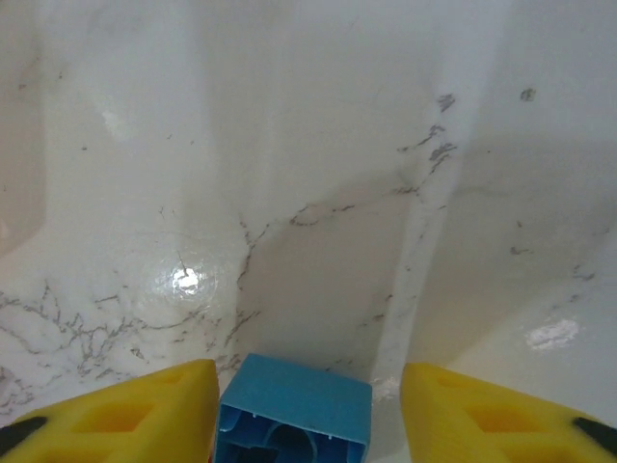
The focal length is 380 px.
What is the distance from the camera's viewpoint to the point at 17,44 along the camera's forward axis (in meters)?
0.095

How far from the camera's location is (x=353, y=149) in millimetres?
85

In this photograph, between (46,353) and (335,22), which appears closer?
(335,22)

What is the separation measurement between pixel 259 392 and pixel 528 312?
0.063 m

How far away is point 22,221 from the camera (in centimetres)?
10.7

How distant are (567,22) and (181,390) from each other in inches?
4.07

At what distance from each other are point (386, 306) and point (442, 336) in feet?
0.050

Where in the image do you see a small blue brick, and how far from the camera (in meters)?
(294,416), 0.077 meters

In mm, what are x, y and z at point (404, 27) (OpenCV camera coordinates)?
(20, -43, 78)

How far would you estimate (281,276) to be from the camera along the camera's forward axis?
0.313ft

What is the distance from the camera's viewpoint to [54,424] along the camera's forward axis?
62 mm

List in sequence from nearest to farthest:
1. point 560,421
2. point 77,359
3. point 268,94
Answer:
point 560,421 < point 268,94 < point 77,359

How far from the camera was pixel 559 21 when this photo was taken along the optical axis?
2.86 inches

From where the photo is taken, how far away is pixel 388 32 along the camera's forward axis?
7.9cm

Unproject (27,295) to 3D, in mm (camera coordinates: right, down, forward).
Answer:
(-84, 18, 113)

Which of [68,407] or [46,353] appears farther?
[46,353]

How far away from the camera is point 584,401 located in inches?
3.47

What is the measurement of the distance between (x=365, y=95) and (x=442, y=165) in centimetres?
2.3
